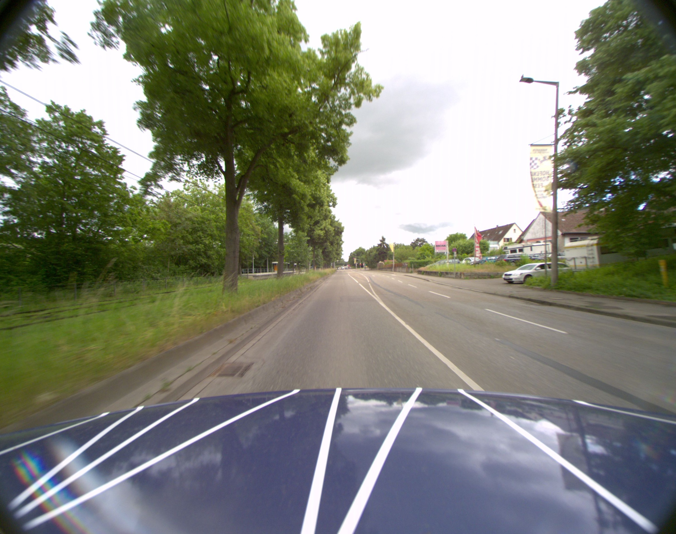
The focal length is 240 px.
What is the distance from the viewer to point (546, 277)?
15327mm

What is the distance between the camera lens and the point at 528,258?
24055mm

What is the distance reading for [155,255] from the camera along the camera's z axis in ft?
83.7

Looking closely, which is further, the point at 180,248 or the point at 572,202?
the point at 180,248

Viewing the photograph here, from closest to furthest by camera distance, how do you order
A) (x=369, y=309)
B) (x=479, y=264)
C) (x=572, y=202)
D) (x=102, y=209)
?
(x=369, y=309) → (x=572, y=202) → (x=102, y=209) → (x=479, y=264)

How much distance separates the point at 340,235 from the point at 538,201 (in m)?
24.2

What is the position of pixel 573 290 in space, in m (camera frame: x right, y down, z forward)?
(11.47, 1.00, 11.63)

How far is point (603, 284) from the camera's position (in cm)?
1085

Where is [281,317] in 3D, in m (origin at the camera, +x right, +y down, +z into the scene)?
(-1.96, 1.62, 8.08)

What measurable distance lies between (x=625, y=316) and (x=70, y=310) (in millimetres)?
22086

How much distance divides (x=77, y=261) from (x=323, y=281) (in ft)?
63.1

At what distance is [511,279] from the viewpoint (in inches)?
682

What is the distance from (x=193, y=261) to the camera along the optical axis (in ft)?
94.9

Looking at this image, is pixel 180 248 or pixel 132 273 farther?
pixel 180 248

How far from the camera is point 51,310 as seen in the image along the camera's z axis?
12225mm

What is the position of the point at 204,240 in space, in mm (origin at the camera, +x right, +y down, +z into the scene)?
(-17066, -3721, 30060)

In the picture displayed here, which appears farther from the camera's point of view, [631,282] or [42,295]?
[42,295]

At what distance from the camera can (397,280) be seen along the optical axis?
2552cm

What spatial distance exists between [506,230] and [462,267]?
55.1 m

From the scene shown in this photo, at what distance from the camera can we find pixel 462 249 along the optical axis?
49466mm

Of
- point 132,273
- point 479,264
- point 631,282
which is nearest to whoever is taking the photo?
point 631,282

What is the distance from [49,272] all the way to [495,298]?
2564 cm

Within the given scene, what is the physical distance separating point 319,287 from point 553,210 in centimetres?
1578
